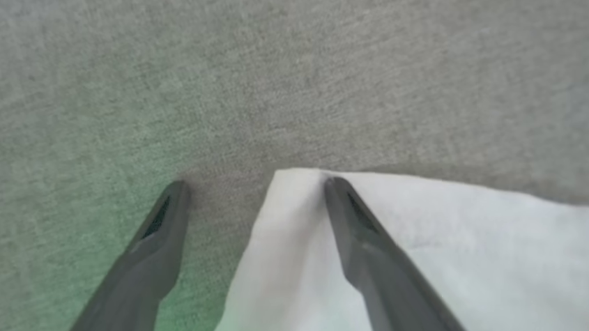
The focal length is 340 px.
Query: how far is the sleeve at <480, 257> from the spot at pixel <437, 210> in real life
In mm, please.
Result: 21 mm
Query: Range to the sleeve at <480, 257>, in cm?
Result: 11.4 cm
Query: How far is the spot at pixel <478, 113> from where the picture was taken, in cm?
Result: 10.9 cm
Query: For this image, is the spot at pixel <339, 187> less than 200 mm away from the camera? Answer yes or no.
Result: yes
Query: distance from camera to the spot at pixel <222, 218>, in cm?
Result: 10.3 cm
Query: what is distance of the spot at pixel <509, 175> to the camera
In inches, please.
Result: 4.4 in
